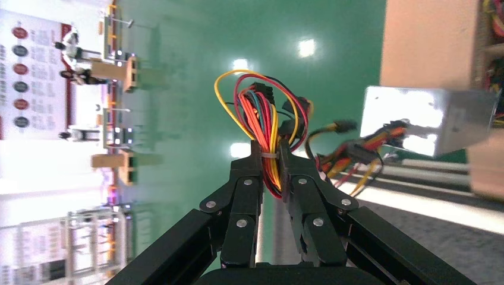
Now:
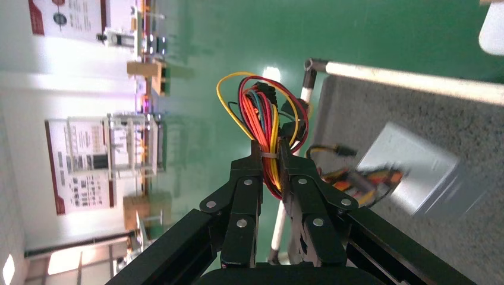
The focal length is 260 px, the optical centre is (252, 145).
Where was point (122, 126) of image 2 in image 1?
[85, 223]
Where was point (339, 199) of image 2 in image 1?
on the gripper
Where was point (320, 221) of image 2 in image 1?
on the gripper
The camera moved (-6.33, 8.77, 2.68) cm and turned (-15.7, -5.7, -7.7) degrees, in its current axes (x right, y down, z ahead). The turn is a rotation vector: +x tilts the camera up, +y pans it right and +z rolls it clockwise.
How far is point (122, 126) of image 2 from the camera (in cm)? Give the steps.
Match in image 1: (85, 223)
Lens distortion: small
With the camera's turn undone = (85, 223) rotated by (15.7, 5.7, 7.7) degrees = (120, 128)
Parallax in x = 120 − 122 = -2 px, too small to triangulate
Estimated depth ≈ 705.7 cm
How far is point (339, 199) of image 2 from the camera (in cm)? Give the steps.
Match in image 1: it moves with the camera, so can't triangulate
Estimated depth ≈ 11.4 cm
